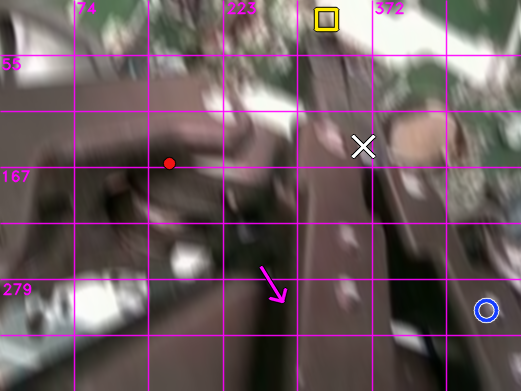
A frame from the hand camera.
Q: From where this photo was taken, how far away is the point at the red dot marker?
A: It's roughly 11 cm from the lens.
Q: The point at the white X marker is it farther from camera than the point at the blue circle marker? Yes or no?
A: Yes
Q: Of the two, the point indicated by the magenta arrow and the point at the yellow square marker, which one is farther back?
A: Probably the point at the yellow square marker.
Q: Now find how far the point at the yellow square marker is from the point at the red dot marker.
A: About 11 cm, straight-line.
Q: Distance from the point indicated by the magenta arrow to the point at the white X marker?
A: Roughly 6 cm.
